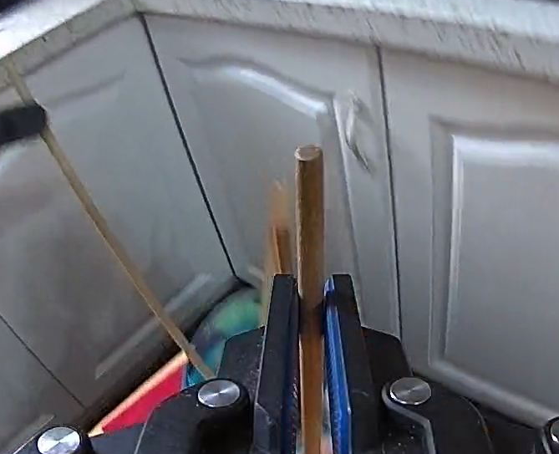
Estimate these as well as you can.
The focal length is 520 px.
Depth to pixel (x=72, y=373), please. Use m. 0.941 m
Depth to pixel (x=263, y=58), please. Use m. 0.648 m
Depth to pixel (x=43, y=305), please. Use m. 0.837 m
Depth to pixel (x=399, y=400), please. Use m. 0.082 m
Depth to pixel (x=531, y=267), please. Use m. 0.568 m
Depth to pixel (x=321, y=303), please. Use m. 0.117 m
